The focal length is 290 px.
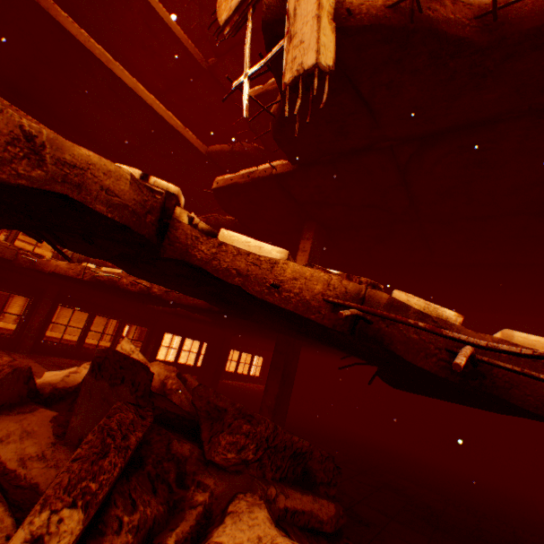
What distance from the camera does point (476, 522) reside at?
5283 mm

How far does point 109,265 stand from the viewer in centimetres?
730

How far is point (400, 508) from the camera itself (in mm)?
5065

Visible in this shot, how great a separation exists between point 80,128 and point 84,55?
412cm

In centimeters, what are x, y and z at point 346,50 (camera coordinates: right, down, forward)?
(76, -225, 294)

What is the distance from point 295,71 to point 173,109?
536 inches

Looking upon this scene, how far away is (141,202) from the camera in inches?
62.8

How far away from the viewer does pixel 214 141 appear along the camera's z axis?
14839 mm

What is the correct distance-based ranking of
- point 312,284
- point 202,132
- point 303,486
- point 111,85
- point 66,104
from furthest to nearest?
point 202,132 > point 66,104 > point 111,85 > point 303,486 > point 312,284

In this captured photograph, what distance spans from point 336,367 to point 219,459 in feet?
40.3

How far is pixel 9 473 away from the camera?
88.8 inches

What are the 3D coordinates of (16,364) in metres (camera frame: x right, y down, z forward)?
(-2.70, 0.98, 3.06)

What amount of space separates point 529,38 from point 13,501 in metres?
5.66

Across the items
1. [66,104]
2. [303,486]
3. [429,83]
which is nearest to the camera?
[303,486]

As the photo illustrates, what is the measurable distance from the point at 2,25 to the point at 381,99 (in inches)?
424

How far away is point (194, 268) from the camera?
85.0 inches

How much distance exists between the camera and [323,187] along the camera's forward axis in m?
6.15

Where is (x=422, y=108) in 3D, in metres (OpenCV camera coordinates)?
(1.97, -2.13, 3.75)

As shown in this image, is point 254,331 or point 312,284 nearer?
point 312,284

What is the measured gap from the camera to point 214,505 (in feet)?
7.37

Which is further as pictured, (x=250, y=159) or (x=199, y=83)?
(x=199, y=83)

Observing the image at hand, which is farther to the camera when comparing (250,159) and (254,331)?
(250,159)

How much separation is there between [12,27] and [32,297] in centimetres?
842
